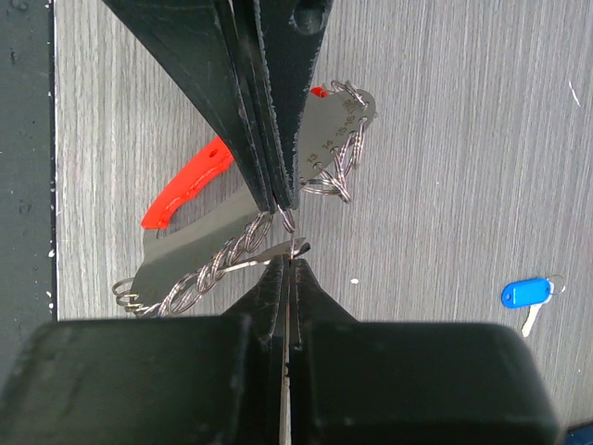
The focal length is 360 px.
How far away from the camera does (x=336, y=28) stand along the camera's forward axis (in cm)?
23.4

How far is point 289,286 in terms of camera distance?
108 mm

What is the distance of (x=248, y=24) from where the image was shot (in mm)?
76

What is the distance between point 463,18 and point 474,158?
3.99 inches

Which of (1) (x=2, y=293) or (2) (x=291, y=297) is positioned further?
(1) (x=2, y=293)

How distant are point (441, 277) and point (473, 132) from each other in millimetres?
114

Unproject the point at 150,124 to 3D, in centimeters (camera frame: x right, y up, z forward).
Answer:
(-8.6, 5.7, 21.1)

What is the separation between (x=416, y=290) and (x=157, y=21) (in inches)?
10.05

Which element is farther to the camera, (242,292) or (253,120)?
(242,292)

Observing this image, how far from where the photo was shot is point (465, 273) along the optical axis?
288mm

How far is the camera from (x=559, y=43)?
0.932 ft

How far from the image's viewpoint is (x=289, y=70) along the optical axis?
0.285 ft

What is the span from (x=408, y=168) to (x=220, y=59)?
20.5 cm

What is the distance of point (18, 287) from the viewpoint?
0.203m

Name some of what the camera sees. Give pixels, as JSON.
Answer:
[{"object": "small metal key", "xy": [269, 257]}, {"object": "keyring", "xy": [213, 267]}]

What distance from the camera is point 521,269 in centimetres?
30.4

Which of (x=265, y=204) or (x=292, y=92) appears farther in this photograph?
(x=265, y=204)

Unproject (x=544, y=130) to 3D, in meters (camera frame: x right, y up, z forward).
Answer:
(0.200, 0.074, 0.291)
